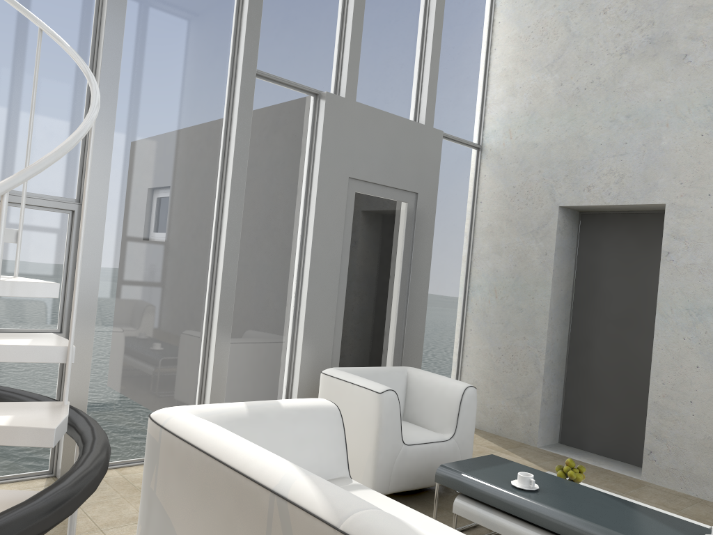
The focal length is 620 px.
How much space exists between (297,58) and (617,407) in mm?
3853

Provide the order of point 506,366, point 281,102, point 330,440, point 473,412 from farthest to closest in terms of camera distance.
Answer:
point 506,366 > point 281,102 > point 473,412 > point 330,440

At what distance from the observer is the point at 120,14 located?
11.9 feet

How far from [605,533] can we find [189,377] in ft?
8.95

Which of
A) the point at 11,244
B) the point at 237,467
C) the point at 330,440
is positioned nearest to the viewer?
the point at 237,467

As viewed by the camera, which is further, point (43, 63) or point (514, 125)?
point (514, 125)

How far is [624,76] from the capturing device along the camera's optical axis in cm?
502

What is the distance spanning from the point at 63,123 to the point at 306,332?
216cm

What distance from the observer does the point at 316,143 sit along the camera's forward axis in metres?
4.71

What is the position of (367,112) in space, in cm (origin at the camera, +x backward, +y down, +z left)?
(-495, -124, -9)

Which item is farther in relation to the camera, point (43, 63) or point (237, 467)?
point (43, 63)

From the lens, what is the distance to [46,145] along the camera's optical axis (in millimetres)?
3521

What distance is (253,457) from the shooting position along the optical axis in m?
2.04

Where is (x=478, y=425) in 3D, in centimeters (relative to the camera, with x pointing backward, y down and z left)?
(-582, 149, -115)

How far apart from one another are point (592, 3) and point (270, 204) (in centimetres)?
328

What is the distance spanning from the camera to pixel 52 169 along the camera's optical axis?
3.55m

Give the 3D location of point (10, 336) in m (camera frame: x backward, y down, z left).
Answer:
(-2.27, 0.25, 1.27)

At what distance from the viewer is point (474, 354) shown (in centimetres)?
592

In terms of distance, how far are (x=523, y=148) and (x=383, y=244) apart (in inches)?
65.9

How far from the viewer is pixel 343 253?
4.89 meters

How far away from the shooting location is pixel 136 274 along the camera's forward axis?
390cm

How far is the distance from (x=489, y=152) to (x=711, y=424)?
301cm

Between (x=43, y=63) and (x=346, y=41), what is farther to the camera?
(x=346, y=41)
